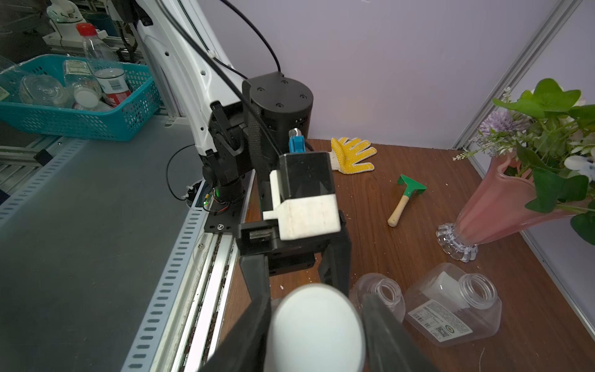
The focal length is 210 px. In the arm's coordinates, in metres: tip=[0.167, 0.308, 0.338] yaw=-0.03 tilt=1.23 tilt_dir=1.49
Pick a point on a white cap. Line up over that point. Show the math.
White cap: pixel (317, 325)
Going straight down, the gripper lands at: (309, 306)
Offset right in the image: about 0.000 m
Offset up in the image: about -0.010 m
Image right, in the arm's axes = (cos(yaw), sin(yaw)) = (cos(-0.03), sin(-0.03)) = (1.000, -0.030)
Image up, in the arm's axes = (-sin(yaw), cos(yaw)) = (0.030, 1.000)
Move = offset right * image right + offset up * image up = 0.000 * (1.000, -0.030) + (-0.010) * (0.030, 1.000) = (0.000, -0.010) m
New position = tip + move = (0.167, 0.308) + (0.000, -0.010) = (0.167, 0.298) m
Distance to move = sqrt(0.000^2 + (-0.010)^2) = 0.010 m
Lined up before moving (within 0.02 m)? 0.010 < 0.02, so yes
